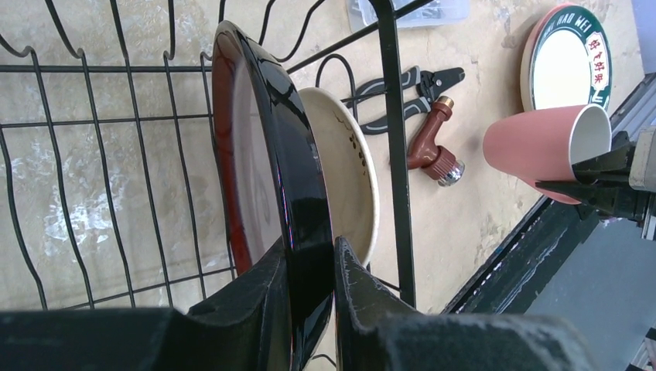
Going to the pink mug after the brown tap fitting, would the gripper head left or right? Right.
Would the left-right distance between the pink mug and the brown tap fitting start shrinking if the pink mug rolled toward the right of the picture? No.
